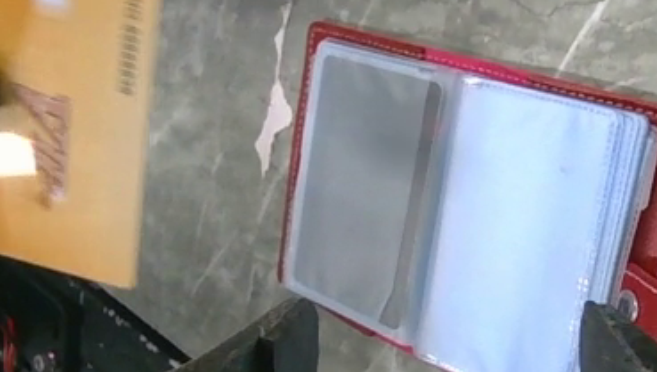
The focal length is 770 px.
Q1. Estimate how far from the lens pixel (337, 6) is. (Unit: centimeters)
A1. The range from the camera to pixel (337, 6) is 28.9 centimeters.

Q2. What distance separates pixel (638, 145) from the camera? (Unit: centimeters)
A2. The distance from the camera to pixel (638, 145) is 19.0 centimeters.

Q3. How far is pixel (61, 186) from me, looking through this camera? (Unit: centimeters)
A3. Pixel (61, 186) has a depth from the camera of 21.9 centimeters.

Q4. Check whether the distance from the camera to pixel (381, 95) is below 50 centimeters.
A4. yes

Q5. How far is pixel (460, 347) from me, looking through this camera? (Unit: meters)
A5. Seen from the camera, pixel (460, 347) lies at a depth of 0.242 meters.

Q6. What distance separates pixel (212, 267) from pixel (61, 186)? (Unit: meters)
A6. Measured point to point, pixel (212, 267) and pixel (61, 186) are 0.149 meters apart.

